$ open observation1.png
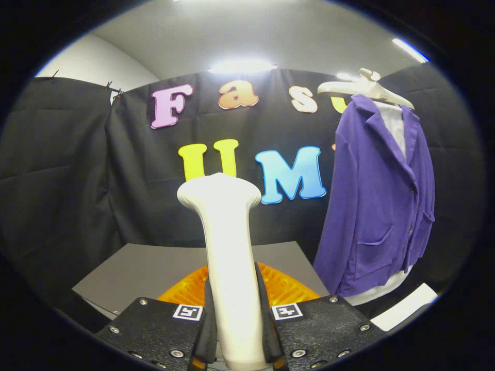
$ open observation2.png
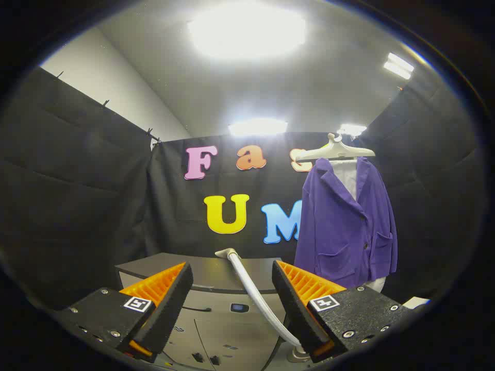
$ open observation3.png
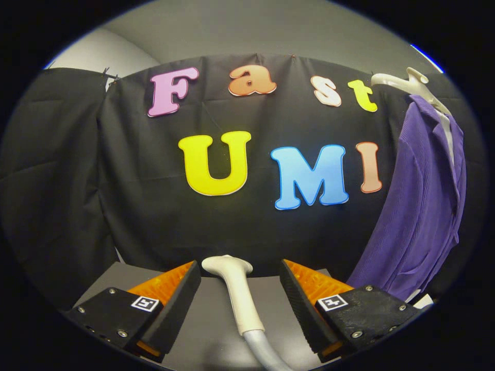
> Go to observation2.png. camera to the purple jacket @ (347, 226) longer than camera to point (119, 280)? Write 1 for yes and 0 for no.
1
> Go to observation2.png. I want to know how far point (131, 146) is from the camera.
99.4 cm
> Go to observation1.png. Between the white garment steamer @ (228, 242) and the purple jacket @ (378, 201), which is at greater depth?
The purple jacket
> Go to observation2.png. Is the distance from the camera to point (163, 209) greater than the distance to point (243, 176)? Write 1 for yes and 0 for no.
0
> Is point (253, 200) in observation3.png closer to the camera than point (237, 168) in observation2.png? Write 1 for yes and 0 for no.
1
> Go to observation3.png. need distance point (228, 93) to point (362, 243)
113.7 cm
